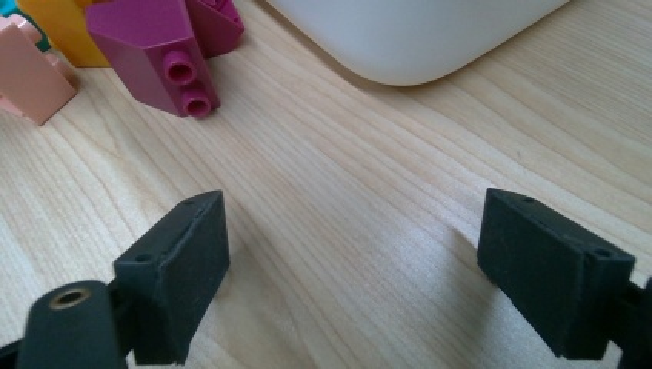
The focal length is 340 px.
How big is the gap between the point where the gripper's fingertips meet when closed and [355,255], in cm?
1.8

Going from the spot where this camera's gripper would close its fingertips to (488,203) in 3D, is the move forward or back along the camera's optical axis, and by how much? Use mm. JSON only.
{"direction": "back", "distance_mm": 28}

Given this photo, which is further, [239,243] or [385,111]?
[385,111]

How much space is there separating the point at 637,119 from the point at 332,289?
13.7cm

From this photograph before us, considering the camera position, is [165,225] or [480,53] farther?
[480,53]

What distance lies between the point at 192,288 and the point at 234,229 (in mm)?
39

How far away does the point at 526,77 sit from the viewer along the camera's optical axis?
0.464ft

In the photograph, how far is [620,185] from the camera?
11.7 centimetres

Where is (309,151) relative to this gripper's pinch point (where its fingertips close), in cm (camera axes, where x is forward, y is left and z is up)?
(1.0, 1.5, 1.9)

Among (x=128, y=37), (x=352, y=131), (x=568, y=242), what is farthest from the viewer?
(x=352, y=131)

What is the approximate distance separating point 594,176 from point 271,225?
115 millimetres

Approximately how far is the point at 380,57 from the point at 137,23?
0.267ft

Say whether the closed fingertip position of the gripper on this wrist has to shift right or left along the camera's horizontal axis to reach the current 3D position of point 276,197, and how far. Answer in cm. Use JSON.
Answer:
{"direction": "left", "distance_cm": 2.6}

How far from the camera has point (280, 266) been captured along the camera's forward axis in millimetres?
102

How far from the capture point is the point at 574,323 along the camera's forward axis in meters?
0.061

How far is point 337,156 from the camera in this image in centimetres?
12.2

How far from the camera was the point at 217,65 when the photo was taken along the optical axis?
0.144 meters

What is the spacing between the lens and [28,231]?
0.107 metres

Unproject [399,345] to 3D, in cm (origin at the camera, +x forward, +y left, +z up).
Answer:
(9.2, -2.0, -4.4)

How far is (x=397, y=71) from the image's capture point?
0.121 meters

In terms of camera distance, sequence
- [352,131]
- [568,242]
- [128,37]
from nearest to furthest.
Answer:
[568,242] < [128,37] < [352,131]

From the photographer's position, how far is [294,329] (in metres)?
0.094

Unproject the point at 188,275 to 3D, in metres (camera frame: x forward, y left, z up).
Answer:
(0.067, 0.028, -0.018)

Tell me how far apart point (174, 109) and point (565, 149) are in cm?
14.7

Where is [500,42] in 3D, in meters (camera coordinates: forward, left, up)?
(0.138, -0.073, 0.059)

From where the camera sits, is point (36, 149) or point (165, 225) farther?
point (36, 149)

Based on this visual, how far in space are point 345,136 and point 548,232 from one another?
0.249 ft
